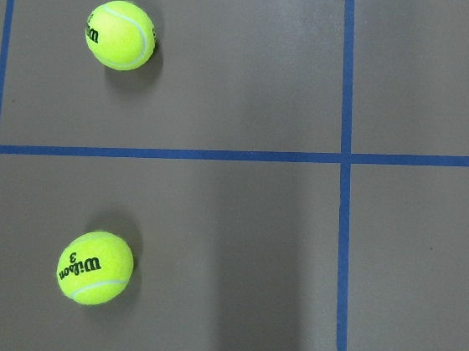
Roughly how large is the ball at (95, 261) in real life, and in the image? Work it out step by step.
True span ≈ 6.7 cm
Opposite edges: (95, 231), (95, 304)
Span in the image = 304 − 231 = 73 px
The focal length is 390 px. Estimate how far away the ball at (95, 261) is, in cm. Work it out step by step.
Distance = focal length × true span ÷ span in the image = 390 × 6.7 ÷ 73 = 35.8 cm
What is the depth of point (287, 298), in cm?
38.5
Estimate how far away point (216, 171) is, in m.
0.407
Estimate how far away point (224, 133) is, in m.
0.410
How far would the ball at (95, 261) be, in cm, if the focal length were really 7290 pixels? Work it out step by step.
Distance = focal length × true span ÷ span in the image = 7290 × 6.7 ÷ 73 = 669.1 cm
